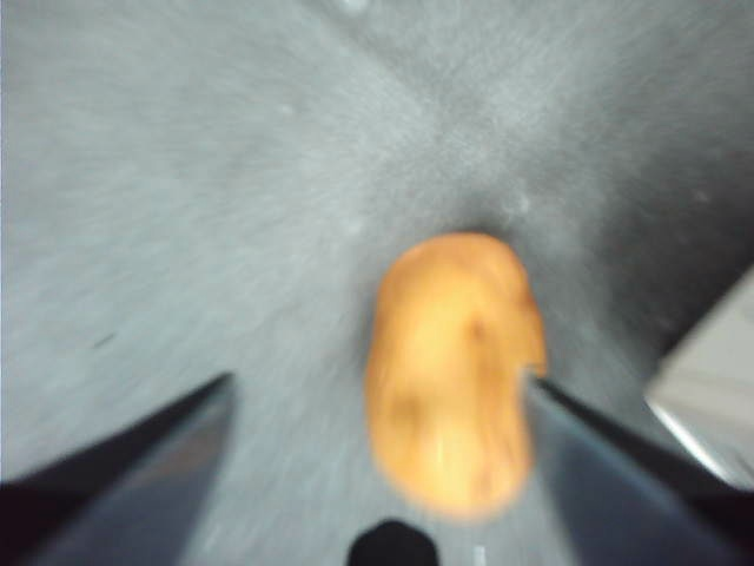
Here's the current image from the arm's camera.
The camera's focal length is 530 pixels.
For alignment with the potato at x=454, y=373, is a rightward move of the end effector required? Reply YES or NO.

YES

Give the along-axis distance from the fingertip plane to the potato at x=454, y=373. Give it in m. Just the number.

0.016

